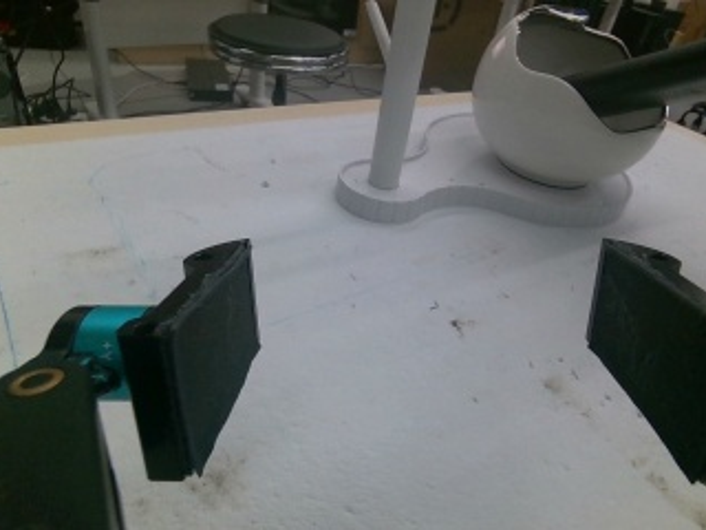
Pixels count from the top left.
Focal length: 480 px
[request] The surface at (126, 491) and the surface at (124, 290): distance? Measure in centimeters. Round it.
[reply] I'd say 10 cm.
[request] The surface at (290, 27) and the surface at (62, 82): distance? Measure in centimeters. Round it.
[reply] I'd say 118 cm.
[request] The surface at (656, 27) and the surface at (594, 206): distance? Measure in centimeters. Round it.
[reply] I'd say 402 cm.
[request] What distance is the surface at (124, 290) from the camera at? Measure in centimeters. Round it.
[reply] Around 22 cm.
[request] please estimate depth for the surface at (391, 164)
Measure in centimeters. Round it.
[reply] I'd estimate 30 cm.
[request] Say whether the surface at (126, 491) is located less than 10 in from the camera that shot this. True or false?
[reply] true
